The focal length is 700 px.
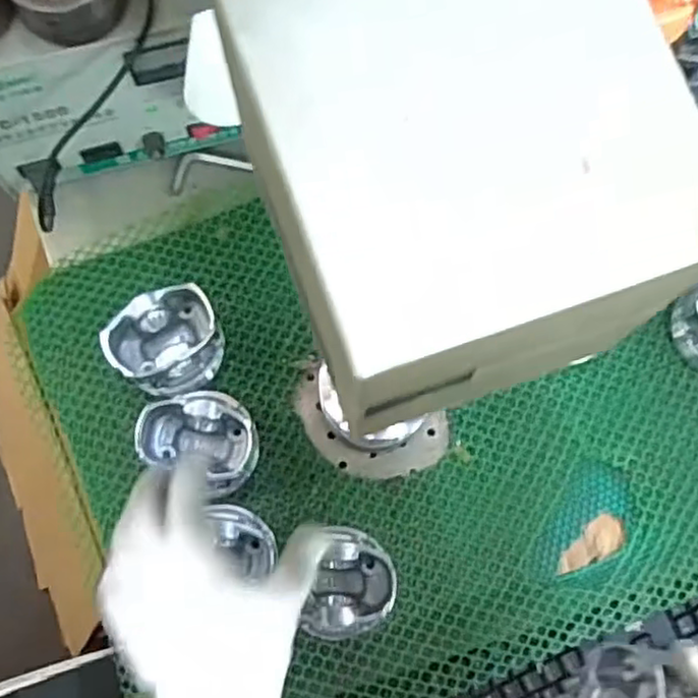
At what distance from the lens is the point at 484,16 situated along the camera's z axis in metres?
0.183

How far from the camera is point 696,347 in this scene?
1.830 ft

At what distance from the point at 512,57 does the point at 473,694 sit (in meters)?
0.531

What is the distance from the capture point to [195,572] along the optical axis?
1.217 ft

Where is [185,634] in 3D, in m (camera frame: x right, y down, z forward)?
(-0.089, 0.156, 0.363)

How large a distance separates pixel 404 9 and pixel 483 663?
0.467 m

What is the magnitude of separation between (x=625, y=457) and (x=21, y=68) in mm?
517

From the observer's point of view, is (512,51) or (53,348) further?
(53,348)

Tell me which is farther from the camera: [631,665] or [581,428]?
[581,428]

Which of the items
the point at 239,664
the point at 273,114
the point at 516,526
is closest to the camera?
the point at 273,114

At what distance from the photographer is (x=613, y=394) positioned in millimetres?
566

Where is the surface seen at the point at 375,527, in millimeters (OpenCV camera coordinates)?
(21, 139, 523)

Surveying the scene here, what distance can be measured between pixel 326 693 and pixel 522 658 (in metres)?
0.155

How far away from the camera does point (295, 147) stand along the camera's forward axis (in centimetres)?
16.7

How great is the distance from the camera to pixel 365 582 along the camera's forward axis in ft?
1.631

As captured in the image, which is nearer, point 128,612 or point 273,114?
point 273,114

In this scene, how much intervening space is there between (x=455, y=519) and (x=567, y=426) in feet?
0.380

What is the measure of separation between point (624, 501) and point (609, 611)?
0.087 metres

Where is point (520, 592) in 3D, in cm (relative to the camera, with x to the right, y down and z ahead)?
(13.2, 18.8, 51.2)

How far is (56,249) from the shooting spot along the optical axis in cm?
60.7

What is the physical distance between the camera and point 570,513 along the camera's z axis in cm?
52.6

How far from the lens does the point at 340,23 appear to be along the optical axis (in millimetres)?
178

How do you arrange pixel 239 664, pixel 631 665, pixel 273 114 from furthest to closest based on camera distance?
pixel 631 665
pixel 239 664
pixel 273 114
